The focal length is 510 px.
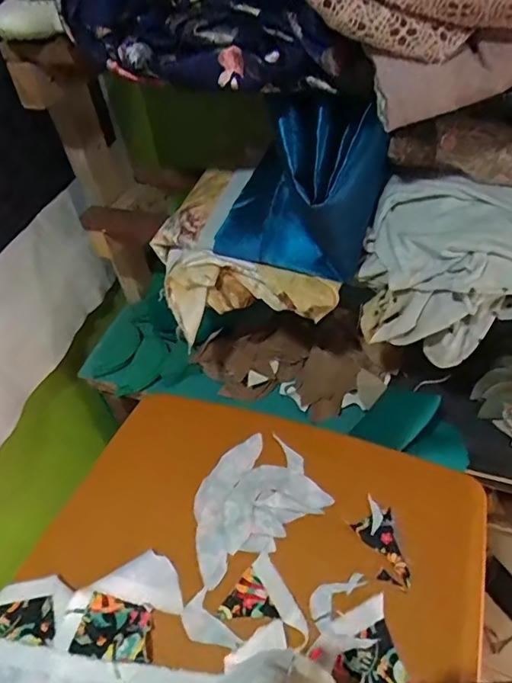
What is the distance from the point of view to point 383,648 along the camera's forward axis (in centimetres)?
48.9

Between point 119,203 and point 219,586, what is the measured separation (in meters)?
0.62

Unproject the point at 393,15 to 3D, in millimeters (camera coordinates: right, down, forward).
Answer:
(112, -264, 415)

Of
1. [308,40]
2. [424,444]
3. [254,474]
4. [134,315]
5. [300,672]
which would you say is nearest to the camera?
[300,672]

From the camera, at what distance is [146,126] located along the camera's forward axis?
102.1 cm

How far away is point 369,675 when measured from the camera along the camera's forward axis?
0.47 m

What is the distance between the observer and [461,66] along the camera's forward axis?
438mm

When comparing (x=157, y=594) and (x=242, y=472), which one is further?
(x=242, y=472)

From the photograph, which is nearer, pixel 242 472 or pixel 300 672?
pixel 300 672

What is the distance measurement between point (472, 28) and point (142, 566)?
603mm

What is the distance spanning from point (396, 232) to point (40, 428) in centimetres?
73.9

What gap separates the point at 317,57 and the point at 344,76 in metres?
0.05

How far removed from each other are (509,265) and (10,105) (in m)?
0.68

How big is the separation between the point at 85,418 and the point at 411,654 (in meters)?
0.73

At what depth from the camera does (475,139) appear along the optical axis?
0.55 meters

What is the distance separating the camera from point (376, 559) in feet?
1.80

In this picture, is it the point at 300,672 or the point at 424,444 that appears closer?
the point at 300,672

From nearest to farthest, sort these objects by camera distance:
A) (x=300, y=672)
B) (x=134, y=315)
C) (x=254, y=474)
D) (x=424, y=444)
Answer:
(x=300, y=672) → (x=254, y=474) → (x=424, y=444) → (x=134, y=315)

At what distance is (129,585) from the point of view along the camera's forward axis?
0.54m

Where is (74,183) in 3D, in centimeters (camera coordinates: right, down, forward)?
(-30.9, -26.9, 87.0)

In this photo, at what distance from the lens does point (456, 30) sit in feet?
1.39

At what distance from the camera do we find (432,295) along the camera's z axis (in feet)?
1.86

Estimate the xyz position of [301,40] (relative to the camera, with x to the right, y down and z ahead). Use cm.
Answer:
(4.1, -27.6, 46.7)
